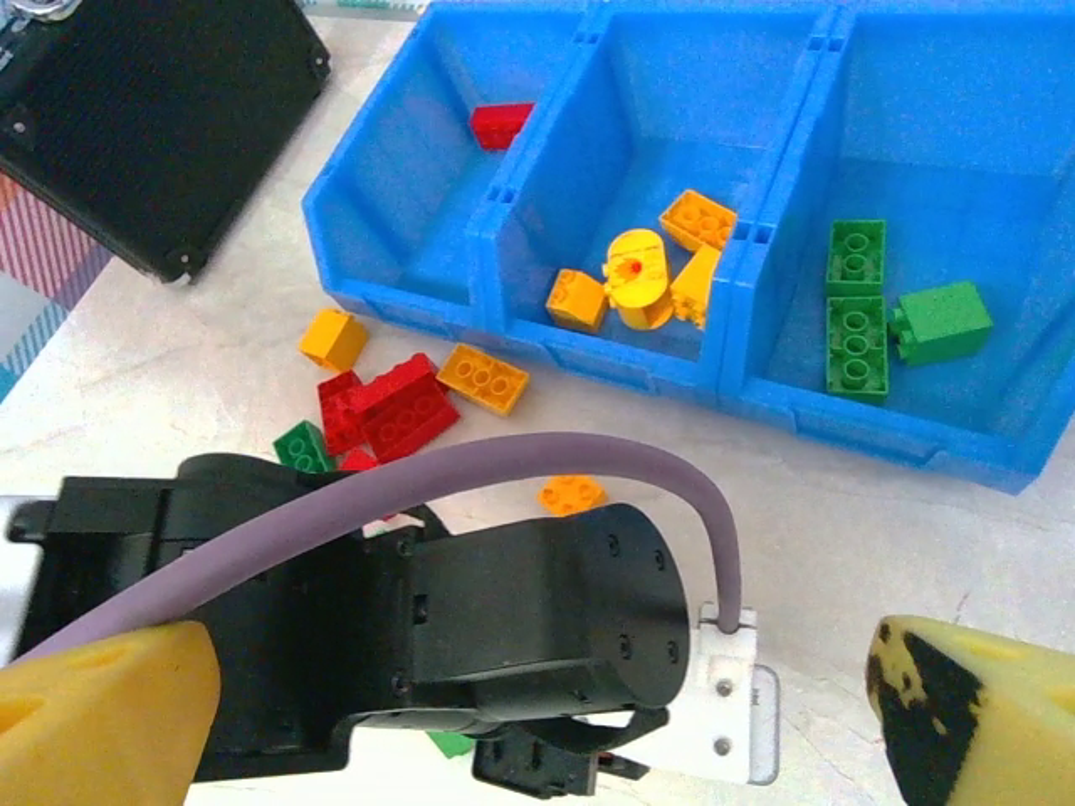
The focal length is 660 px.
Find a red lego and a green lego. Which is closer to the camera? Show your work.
Red lego: at (494, 125), depth ≈ 55.1 cm
Green lego: at (943, 323), depth ≈ 36.5 cm
Comparison: 36.5 < 55.1
Closer to the camera: green lego
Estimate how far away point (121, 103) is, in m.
0.53
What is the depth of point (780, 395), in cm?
35.4
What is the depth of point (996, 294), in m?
0.40
